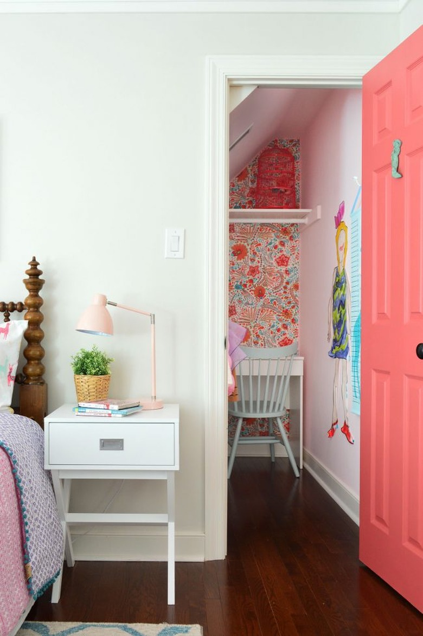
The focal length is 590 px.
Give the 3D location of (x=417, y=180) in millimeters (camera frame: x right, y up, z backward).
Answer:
(726, 485, -2076)

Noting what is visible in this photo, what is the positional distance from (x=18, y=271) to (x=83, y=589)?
131cm

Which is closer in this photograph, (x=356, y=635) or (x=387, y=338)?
(x=356, y=635)

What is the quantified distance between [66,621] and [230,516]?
1309mm

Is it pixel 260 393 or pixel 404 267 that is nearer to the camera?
pixel 404 267

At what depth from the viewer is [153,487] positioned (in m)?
2.54

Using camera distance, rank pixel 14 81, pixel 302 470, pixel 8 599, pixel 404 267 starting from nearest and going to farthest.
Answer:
1. pixel 8 599
2. pixel 404 267
3. pixel 14 81
4. pixel 302 470

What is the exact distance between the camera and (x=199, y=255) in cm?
253

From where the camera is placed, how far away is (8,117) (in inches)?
99.7

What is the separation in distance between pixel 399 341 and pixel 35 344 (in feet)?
4.76

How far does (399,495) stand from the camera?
2178 millimetres

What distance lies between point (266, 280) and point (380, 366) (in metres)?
2.60

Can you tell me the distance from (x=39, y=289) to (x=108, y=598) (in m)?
1.23

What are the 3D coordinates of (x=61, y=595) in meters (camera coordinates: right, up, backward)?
(-0.54, -1.01, -2.14)

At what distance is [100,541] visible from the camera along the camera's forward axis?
251cm

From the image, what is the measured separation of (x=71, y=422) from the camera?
7.00ft

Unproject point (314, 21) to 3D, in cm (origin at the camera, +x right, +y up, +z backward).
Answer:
(44, 127, -254)

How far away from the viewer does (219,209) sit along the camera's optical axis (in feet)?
8.24

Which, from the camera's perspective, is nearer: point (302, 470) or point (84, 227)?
point (84, 227)

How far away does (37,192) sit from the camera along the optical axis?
100.0 inches

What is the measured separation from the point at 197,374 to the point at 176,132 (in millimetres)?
1050

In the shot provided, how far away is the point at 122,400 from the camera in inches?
94.8

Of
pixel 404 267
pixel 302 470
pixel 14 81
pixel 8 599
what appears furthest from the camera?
pixel 302 470
